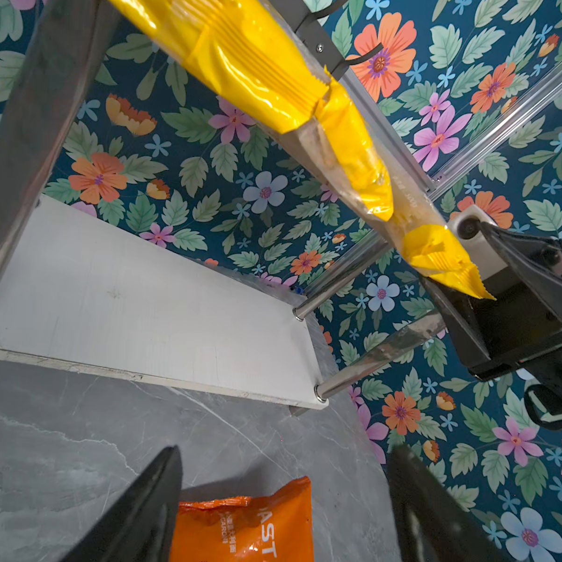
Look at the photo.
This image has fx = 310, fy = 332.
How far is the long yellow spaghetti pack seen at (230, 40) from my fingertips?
12.6 cm
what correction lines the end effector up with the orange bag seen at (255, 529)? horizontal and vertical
left by 3.9 cm, down by 28.5 cm
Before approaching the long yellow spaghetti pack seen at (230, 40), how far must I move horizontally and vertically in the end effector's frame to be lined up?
left by 2.0 cm, up by 10.8 cm
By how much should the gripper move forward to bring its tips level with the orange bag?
12.6 cm
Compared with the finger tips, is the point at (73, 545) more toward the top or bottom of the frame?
bottom
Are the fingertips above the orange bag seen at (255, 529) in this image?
yes
